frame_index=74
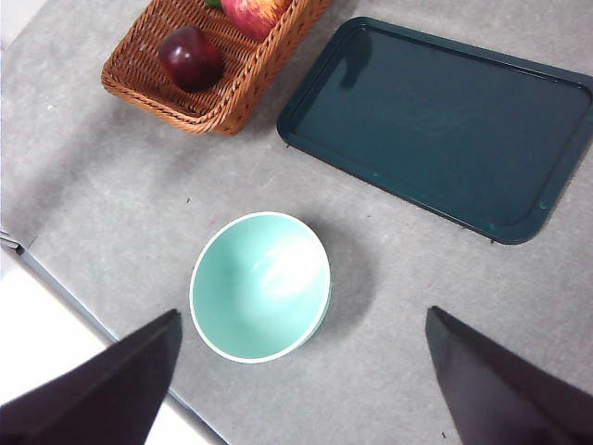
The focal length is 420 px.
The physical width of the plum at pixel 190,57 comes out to 6.1 cm.
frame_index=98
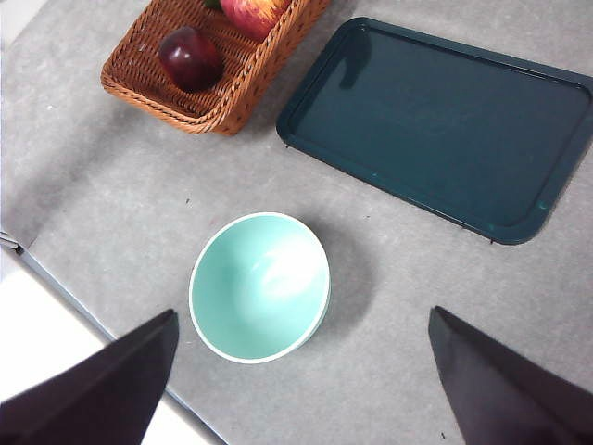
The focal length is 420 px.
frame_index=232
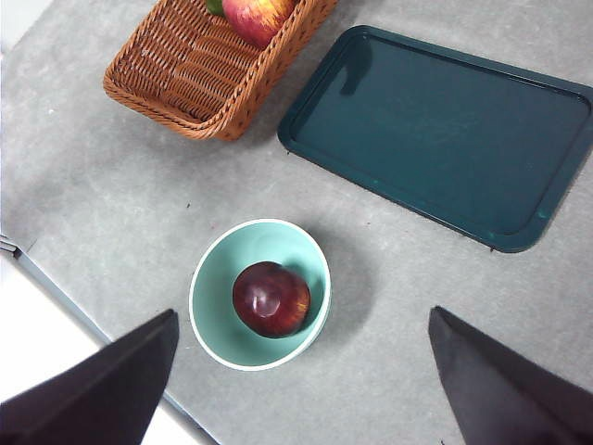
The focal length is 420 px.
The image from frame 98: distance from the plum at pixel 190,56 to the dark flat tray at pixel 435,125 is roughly 26.5 cm
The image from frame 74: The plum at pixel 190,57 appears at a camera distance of 44.7 cm.
